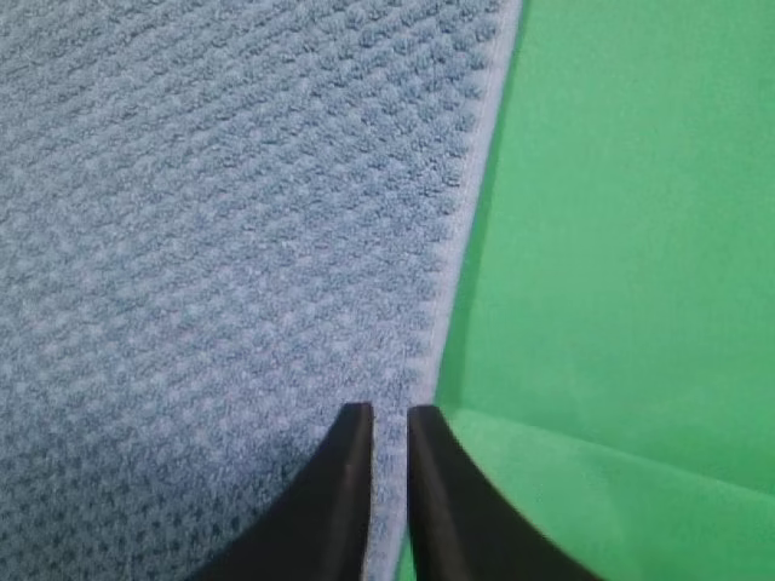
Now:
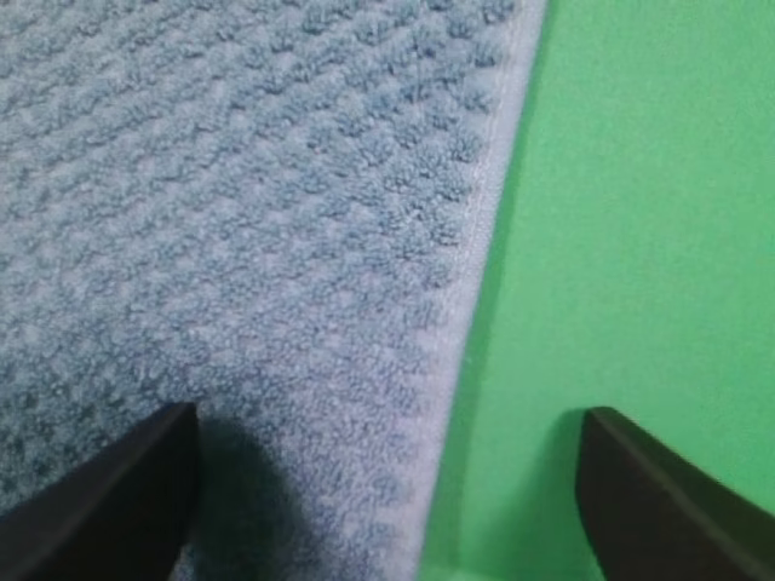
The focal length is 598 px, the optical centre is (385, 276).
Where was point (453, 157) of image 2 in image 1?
[456, 128]
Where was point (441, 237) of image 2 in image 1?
[449, 181]
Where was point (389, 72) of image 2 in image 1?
[415, 72]
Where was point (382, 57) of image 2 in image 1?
[410, 63]
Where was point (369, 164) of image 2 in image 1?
[402, 132]
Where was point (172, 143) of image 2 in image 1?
[272, 118]
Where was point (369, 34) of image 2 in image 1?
[402, 48]
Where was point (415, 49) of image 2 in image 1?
[432, 57]
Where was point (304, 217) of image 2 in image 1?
[359, 167]
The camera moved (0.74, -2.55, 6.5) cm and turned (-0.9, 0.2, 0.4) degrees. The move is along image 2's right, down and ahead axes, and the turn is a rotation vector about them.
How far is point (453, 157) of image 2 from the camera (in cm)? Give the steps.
In image 1: (456, 128)
Lens distortion: small
Corrected for the turn = (456, 128) rotated by (0.9, -0.2, -0.4) degrees = (453, 118)
Disparity in y = 118 - 157 = -39 px
Pixels from centre = 118 - 276 = -158 px
Depth = (focal length * move down - pixels from centre * move ahead) / disparity = (598 * (-2.55) - (-158) * 6.5) / (-39) = (-1524.9 - (-1027)) / (-39) = -497.9 / (-39) = 12.8 cm
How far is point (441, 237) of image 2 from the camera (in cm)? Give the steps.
In image 1: (449, 181)
Lens distortion: small
Corrected for the turn = (449, 181) rotated by (0.9, -0.2, -0.4) degrees = (446, 171)
Disparity in y = 171 - 237 = -66 px
Pixels from centre = 171 - 276 = -105 px
Depth = (focal length * move down - pixels from centre * move ahead) / disparity = (598 * (-2.55) - (-105) * 6.5) / (-66) = (-1524.9 - (-682.5)) / (-66) = -842.4 / (-66) = 12.8 cm
